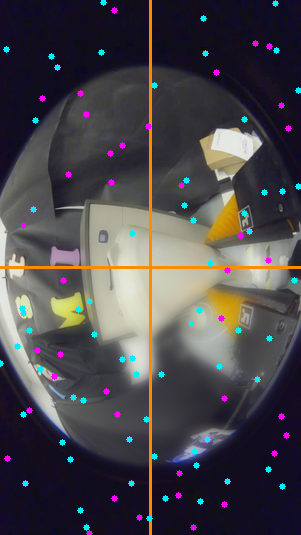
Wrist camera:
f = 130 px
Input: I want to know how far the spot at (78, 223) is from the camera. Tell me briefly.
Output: That's 853 mm.
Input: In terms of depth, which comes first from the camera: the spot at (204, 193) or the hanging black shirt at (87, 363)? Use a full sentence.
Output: The hanging black shirt at (87, 363) is closer to the camera.
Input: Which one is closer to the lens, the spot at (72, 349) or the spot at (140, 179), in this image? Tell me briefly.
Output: I'd say the spot at (72, 349).
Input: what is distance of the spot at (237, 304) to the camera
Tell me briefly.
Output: Estimated at 75 mm.
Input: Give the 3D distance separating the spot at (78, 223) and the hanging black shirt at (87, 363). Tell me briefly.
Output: Around 939 mm.
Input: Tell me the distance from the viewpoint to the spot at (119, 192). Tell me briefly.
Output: Estimated at 823 mm.
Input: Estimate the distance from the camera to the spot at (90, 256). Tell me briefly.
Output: Its depth is about 400 mm.
